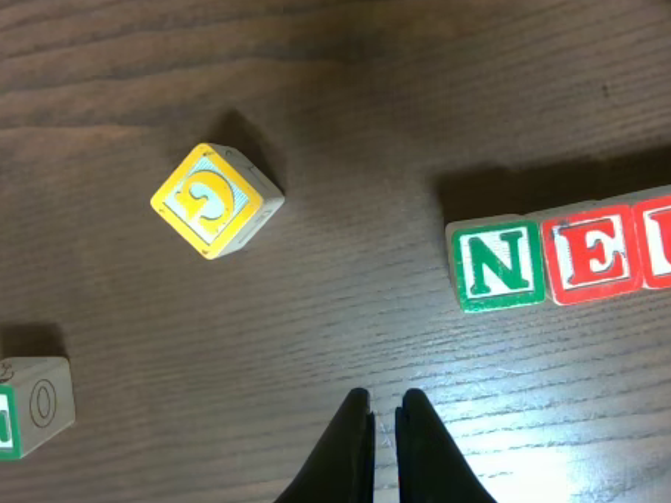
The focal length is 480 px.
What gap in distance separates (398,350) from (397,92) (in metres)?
0.103

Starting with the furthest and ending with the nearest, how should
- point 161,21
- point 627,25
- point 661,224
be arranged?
point 161,21
point 627,25
point 661,224

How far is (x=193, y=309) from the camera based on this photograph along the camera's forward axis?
209 millimetres

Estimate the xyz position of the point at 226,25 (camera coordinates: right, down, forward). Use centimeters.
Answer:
(-4.2, -8.8, 19.1)

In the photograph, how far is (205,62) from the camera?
7.64 inches

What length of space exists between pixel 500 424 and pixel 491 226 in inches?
3.58

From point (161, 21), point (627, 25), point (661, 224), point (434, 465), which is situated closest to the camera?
point (434, 465)

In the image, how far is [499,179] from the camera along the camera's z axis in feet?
0.596

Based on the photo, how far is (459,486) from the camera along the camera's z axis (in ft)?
0.202

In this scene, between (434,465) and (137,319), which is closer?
(434,465)

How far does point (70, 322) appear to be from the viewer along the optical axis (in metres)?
0.219

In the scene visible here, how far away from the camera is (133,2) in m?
0.196

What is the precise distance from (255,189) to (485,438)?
0.452ft

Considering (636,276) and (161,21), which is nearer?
(636,276)

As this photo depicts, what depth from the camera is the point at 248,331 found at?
206 mm

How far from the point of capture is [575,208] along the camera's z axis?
158 millimetres

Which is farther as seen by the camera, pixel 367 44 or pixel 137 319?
pixel 137 319

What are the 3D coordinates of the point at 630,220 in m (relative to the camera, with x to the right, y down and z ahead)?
(0.096, -0.010, 0.147)

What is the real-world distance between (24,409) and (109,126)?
4.56 inches

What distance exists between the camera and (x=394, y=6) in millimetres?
180

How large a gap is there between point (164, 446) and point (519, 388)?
0.157 metres

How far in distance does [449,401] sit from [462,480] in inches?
5.55

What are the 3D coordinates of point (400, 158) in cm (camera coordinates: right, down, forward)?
(2.6, -3.7, 18.7)
